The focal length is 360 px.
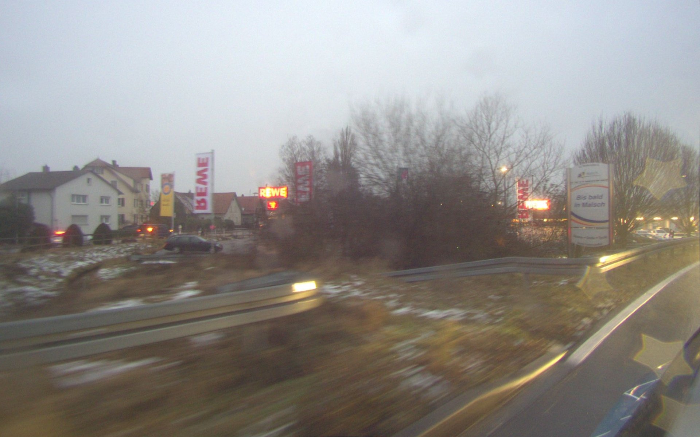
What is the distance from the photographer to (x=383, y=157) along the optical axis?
12207 millimetres

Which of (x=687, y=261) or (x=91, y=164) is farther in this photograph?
(x=91, y=164)

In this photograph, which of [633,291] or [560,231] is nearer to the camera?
[633,291]

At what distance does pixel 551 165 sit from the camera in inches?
625

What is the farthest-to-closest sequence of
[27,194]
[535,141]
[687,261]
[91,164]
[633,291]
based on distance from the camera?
[91,164], [27,194], [535,141], [687,261], [633,291]

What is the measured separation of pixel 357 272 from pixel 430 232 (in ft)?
9.58

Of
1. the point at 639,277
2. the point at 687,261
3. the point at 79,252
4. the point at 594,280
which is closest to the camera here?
the point at 594,280

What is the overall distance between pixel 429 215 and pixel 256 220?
25.9 ft

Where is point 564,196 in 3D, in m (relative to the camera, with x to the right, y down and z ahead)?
(7.51, -0.60, 12.42)

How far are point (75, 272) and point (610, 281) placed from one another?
27.0 m

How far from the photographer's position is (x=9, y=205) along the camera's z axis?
38500mm

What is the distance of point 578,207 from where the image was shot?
35.2 feet

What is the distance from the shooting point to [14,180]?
171ft

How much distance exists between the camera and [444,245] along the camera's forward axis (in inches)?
450

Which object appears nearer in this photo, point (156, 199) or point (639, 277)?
point (639, 277)

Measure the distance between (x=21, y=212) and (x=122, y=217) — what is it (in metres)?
26.9

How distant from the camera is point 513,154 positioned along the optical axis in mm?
15066

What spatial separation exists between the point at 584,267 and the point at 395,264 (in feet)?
17.6

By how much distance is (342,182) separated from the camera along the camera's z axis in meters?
14.7

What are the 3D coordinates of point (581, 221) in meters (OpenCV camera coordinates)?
(6.97, 0.21, 10.68)

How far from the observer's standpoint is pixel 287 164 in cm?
1387

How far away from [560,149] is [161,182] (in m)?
33.1

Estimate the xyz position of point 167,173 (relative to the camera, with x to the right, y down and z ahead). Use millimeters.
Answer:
(-17152, -3781, 34812)
